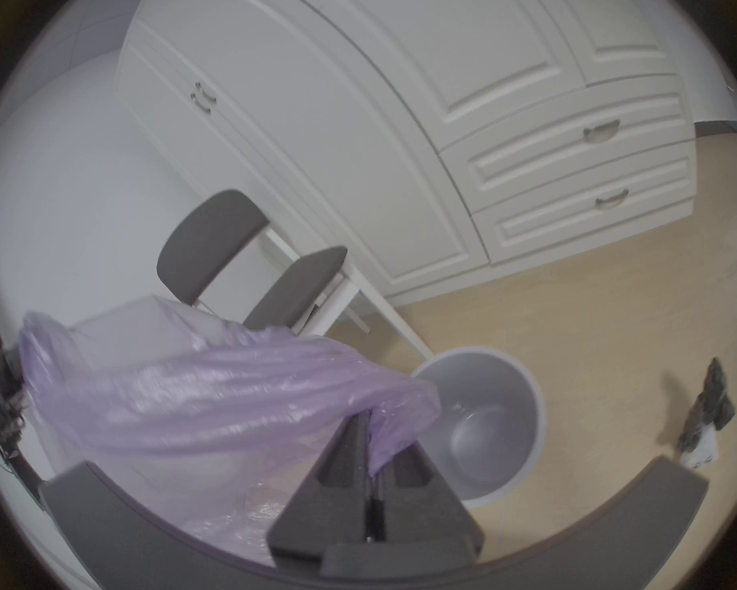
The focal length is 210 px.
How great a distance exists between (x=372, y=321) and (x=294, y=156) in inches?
28.33

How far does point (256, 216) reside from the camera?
603 mm

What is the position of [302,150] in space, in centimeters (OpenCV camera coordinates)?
(-18.0, -39.8, 49.3)

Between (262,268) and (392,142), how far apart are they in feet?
2.974

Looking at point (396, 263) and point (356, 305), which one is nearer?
point (396, 263)

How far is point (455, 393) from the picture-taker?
1.220 feet

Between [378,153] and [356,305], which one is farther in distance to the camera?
[356,305]

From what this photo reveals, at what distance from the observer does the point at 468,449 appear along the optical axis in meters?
0.368

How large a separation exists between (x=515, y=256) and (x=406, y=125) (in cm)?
47.0

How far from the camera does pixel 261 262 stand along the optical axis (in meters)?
1.046

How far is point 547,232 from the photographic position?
453 mm

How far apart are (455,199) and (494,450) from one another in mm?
594

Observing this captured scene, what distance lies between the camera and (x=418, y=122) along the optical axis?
1.246 feet

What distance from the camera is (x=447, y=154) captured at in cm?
41.4

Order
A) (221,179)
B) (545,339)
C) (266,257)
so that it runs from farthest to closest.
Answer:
(266,257)
(221,179)
(545,339)

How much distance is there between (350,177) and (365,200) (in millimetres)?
78

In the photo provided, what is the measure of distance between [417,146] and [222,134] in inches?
23.90

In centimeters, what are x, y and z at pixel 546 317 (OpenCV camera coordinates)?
(46.9, 5.9, 44.8)

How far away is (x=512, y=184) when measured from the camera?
41.0 centimetres

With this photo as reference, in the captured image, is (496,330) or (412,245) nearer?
(496,330)

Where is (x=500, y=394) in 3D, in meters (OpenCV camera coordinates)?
(0.247, 0.183, 0.327)

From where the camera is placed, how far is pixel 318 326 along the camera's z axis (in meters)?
0.391

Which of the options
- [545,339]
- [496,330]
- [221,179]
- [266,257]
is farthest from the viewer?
[266,257]
